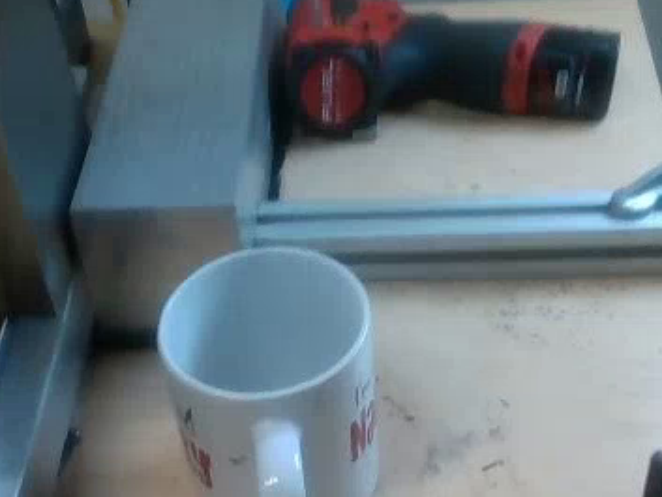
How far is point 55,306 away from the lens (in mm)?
500

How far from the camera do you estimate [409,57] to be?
0.679 m

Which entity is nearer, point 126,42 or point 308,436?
point 308,436

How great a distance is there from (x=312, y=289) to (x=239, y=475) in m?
0.081

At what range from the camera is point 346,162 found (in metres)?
0.664

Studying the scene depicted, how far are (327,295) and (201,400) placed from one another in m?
0.075

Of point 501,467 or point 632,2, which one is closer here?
point 501,467

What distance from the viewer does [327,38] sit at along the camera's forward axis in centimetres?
66.2

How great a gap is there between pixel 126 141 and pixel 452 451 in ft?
0.707

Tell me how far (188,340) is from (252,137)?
0.508 ft

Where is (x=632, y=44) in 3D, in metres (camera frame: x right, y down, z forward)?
(0.188, -0.127, 0.738)

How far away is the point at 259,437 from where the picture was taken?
403 millimetres

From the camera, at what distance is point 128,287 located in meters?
0.540

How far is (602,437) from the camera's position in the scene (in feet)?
1.626

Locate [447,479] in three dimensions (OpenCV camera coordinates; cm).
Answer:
(5.0, 9.8, 48.4)

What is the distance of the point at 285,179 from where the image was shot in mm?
656
